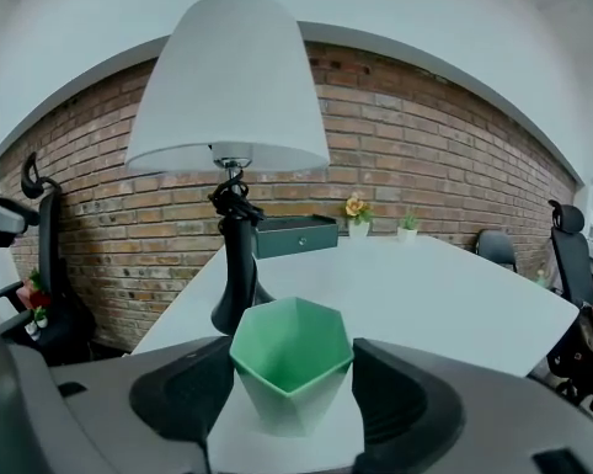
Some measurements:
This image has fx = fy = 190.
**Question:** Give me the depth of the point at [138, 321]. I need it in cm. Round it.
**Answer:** The distance from the camera to the point at [138, 321] is 72 cm.

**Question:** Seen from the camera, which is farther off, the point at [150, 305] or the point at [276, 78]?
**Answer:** Ranking the point at [150, 305] and the point at [276, 78] by depth, the farther comes out as the point at [150, 305].

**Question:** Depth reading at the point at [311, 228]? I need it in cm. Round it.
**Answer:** Along the camera's viewing axis, the point at [311, 228] is 50 cm out.

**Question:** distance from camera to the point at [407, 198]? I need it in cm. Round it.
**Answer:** Judging by eye, the point at [407, 198] is 67 cm from the camera.

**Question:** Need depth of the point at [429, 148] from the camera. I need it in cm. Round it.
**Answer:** The distance between the lens and the point at [429, 148] is 63 cm.

